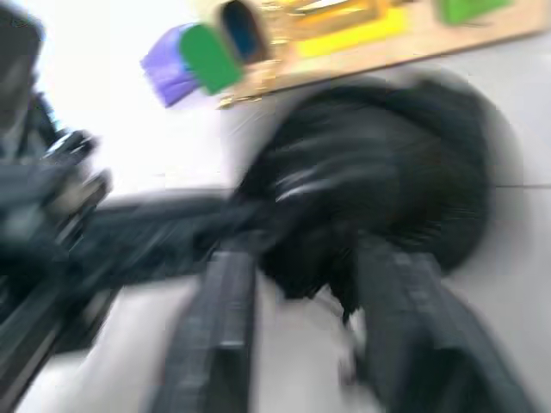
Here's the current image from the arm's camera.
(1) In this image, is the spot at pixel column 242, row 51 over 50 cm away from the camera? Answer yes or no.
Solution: no
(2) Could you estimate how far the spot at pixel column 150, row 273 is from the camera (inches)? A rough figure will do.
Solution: 4 in
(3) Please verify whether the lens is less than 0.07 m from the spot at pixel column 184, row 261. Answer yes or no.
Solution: no
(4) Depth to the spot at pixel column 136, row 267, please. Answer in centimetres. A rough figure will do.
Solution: 10 cm
